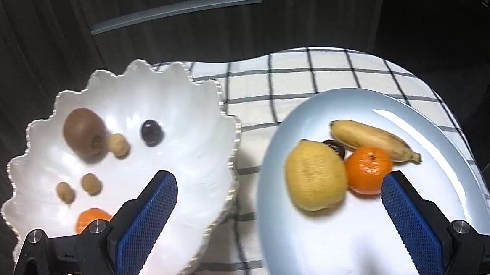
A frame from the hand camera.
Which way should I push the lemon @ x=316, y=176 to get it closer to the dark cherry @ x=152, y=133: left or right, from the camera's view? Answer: left
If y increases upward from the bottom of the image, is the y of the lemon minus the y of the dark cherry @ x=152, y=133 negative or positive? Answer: negative
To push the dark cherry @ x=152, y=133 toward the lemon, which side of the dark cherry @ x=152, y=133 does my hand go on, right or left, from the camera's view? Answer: left
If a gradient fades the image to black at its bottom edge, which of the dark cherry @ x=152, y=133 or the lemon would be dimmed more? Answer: the lemon
